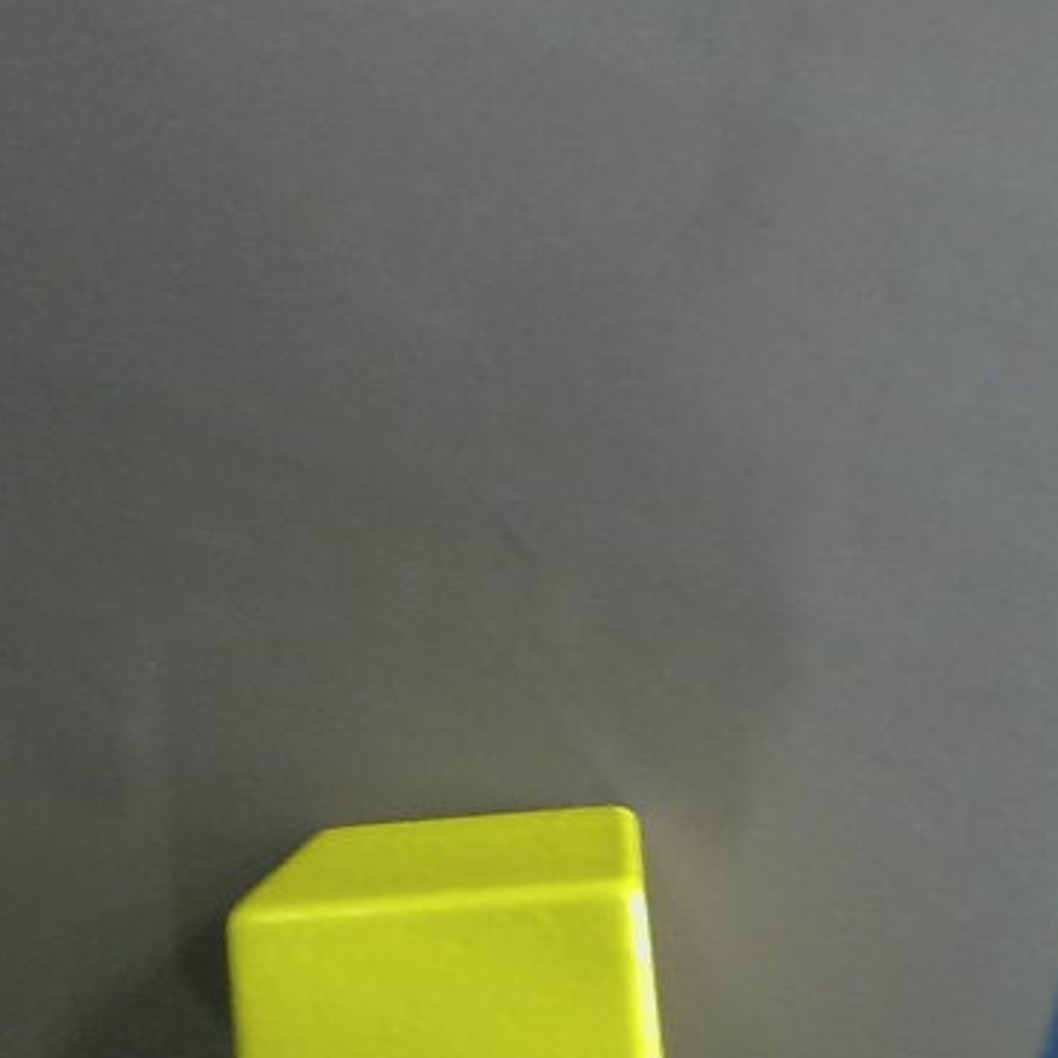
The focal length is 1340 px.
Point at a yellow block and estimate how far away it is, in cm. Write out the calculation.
Location: (432, 972)
Endpoints: (235, 995), (647, 963)
Size in pixels = √((647 − 235)² + (995 − 963)²) = 413 px
Real size ≈ 4.9 cm
Distance from the camera = focal length × real size ÷ size in pixels = 1340 × 4.9 ÷ 413 = 15.9 cm
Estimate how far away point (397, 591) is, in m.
0.215
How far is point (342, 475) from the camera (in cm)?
21.8
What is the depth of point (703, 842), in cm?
20.9
